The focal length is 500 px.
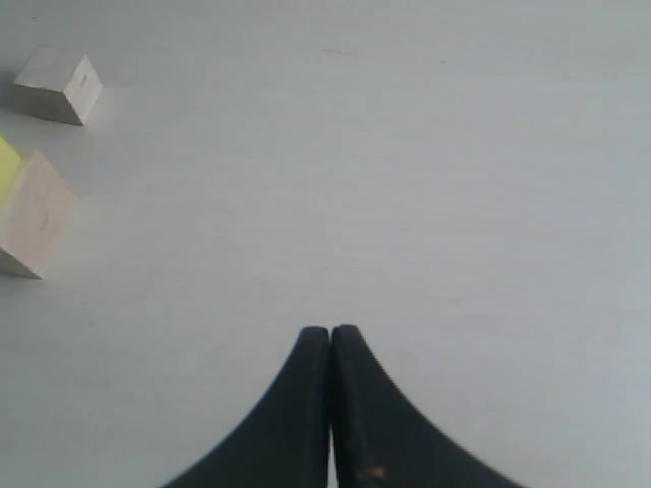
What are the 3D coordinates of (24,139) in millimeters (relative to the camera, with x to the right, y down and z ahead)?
(-289, -82, 490)

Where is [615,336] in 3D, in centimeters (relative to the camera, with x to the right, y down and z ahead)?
(24.1, 9.2, 41.8)

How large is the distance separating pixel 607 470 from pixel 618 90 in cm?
37.8

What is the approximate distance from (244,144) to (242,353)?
0.204m

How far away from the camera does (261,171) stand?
1.578 feet

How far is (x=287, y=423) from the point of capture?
0.077m

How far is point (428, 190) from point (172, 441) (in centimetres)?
30.4

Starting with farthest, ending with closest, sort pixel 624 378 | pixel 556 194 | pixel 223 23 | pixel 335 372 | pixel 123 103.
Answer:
pixel 223 23, pixel 123 103, pixel 556 194, pixel 624 378, pixel 335 372

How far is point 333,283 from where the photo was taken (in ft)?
1.416

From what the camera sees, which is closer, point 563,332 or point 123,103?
point 563,332

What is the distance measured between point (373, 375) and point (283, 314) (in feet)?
1.087

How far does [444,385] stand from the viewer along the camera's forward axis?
39.5 centimetres

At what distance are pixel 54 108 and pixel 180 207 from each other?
0.159 m

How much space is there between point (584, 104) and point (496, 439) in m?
0.353

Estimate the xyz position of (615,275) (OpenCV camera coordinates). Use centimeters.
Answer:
(25.6, 4.4, 44.3)

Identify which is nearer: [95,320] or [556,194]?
[95,320]

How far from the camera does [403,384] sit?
15.54 inches

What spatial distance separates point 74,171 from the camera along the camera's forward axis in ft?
1.558

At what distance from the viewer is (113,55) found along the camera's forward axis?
540 mm

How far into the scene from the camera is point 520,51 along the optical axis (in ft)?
1.832

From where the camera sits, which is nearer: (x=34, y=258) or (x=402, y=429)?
(x=402, y=429)

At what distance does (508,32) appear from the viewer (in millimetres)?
571

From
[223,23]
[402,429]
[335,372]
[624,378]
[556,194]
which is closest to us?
[402,429]
